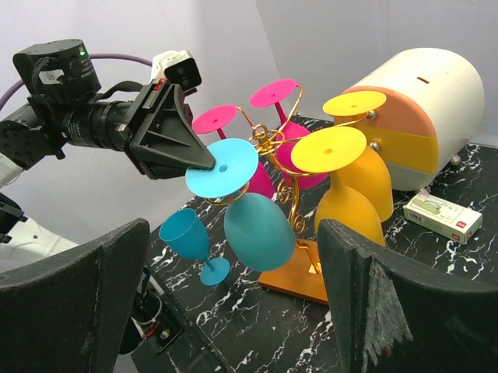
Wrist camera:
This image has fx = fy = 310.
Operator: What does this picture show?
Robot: It shows a robot arm's gripper at a rack of brightly coloured wine glasses on a dark speckled surface.
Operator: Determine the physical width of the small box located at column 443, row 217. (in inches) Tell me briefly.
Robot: About 2.4 in across.
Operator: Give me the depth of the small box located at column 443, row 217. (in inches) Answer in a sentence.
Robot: The camera is 21.3 in from the small box located at column 443, row 217.
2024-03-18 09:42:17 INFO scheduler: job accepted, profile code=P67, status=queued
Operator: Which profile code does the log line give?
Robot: The profile code in the log line is P67.
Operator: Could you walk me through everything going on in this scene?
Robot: A black robotic gripper reaches in from the left and holds a light blue disc beside a gold-coloured rack hung with colourful wine glasses in pink, blue, teal and yellow. The rack stands on a dark speckled surface, with a white and orange rounded container and a small whitish box to the right. Two dark gripper fingers frame the bottom of the view, and plain pale walls form the background.
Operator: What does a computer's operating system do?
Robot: It manages the computer's hardware and lets other programs run on it.
